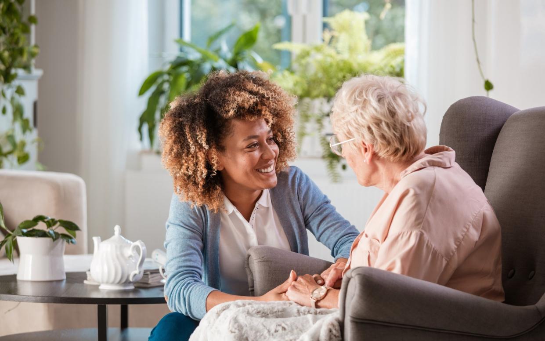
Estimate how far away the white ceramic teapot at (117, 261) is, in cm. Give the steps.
Opposite edges: (117, 224), (117, 290)
Real size ≈ 18.0 cm
Size in pixels = 290 - 224 = 66 px
Focal length ≈ 1410 px
Distance = focal length × real size / size in pixels = 1410 × 18.0 / 66 = 384.5 cm
